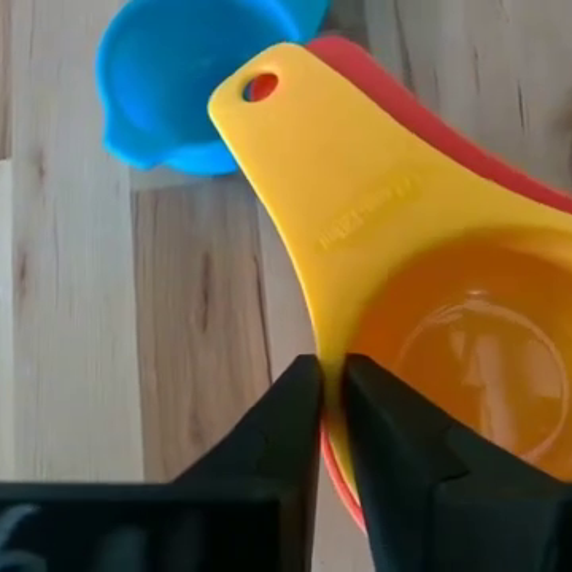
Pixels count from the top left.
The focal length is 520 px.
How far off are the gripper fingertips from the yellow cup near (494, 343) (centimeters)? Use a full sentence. The yellow cup near (494, 343) sits 3.6 centimeters from the gripper's fingertips.
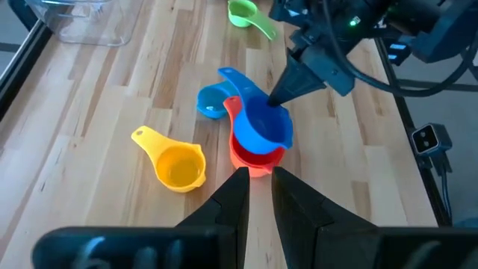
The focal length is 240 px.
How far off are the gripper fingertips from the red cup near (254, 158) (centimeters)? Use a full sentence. The red cup near (254, 158) sits 24.6 centimeters from the gripper's fingertips.
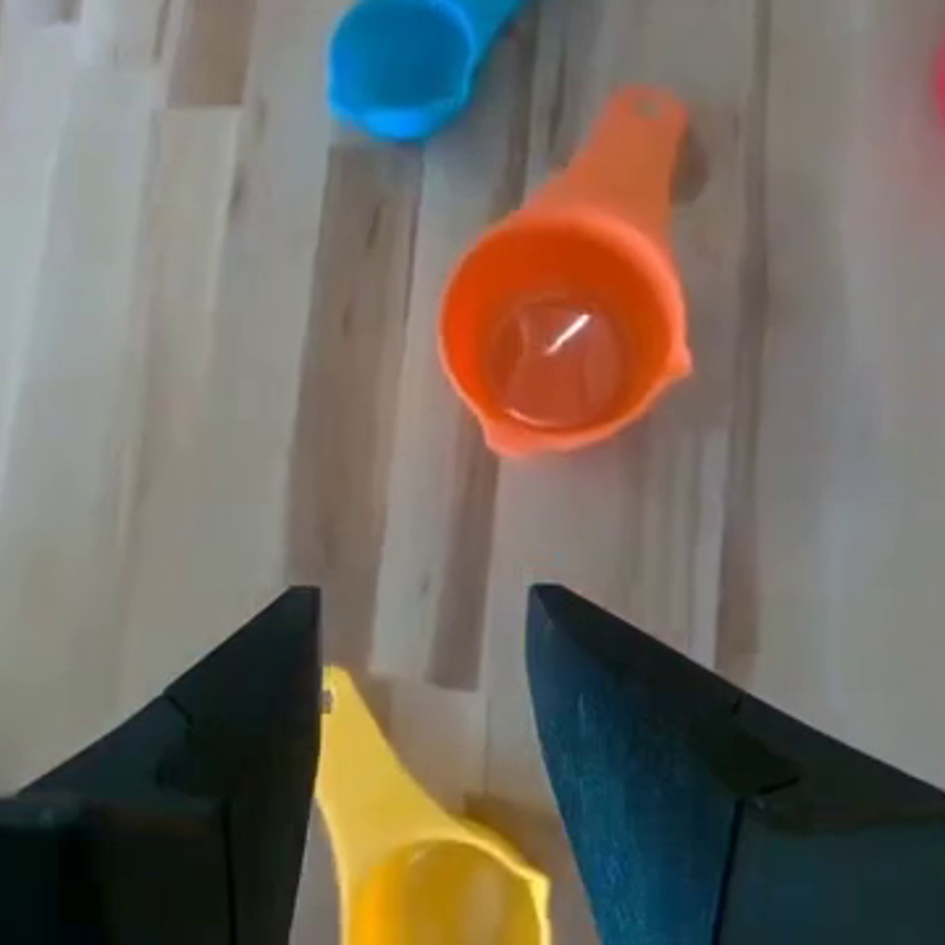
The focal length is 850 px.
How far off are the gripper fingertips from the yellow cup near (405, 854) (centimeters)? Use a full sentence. The yellow cup near (405, 854) sits 23.1 centimeters from the gripper's fingertips.
